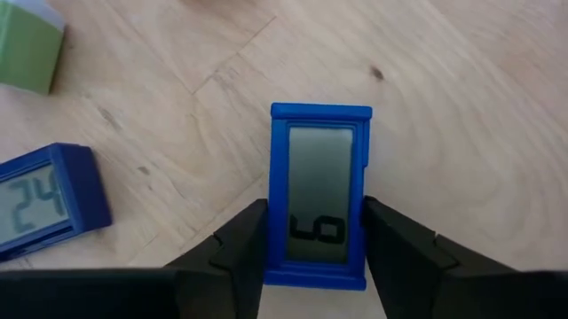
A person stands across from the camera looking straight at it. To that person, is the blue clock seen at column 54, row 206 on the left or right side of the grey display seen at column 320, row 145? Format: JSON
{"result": "right"}
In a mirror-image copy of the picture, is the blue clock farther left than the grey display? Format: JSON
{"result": "no"}
